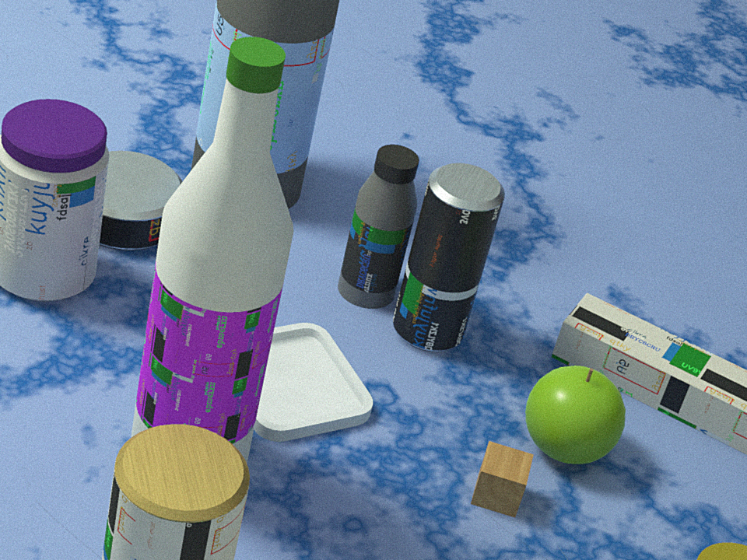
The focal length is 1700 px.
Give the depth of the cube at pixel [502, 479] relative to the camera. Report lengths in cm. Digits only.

108.5

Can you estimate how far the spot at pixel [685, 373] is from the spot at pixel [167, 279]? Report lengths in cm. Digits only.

40.9

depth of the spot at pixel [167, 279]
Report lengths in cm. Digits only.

97.5

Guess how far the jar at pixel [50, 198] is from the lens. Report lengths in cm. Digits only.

111.9

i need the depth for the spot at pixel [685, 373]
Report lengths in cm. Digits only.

119.6

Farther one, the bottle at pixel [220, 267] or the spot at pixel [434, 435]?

spot at pixel [434, 435]

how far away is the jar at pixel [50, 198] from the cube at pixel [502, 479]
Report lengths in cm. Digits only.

34.7

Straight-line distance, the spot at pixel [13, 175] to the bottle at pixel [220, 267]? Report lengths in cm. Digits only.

23.0

